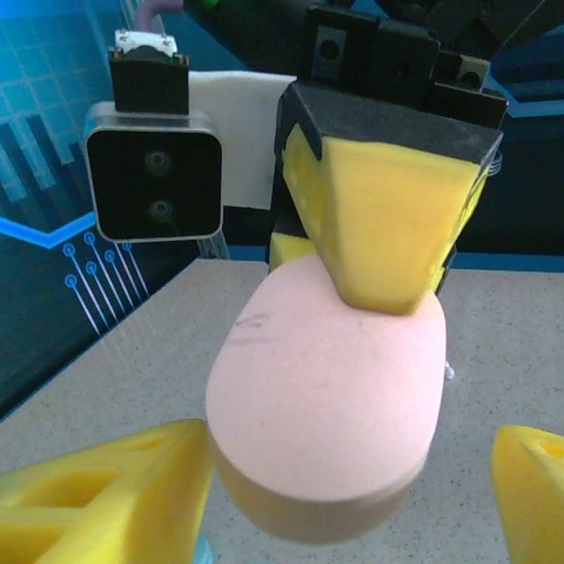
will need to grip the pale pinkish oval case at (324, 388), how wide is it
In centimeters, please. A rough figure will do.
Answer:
4 centimeters
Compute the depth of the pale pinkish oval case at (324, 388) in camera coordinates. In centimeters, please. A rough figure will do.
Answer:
7 centimeters
